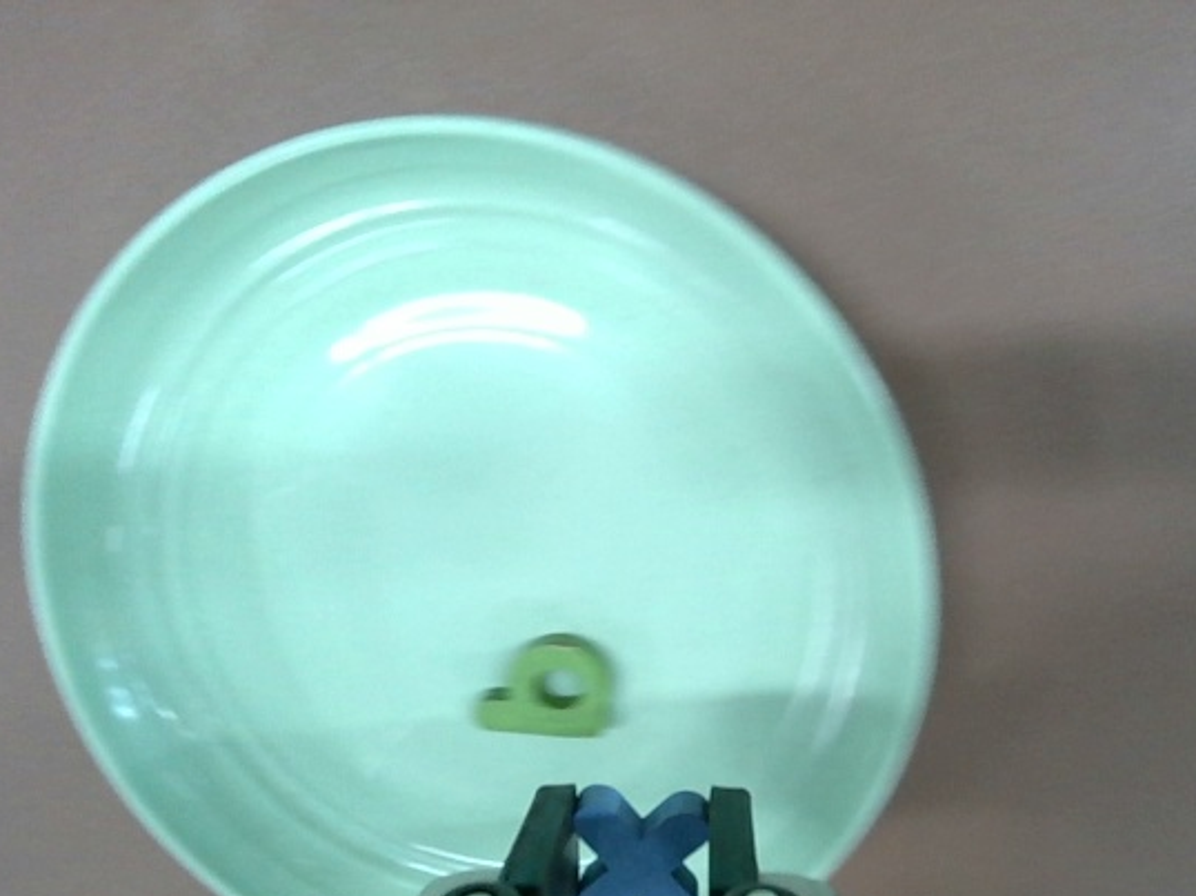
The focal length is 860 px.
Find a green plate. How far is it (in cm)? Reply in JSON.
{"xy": [432, 394], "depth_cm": 19.7}
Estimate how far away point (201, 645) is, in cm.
21.6
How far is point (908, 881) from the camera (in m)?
0.22
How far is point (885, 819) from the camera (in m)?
0.22
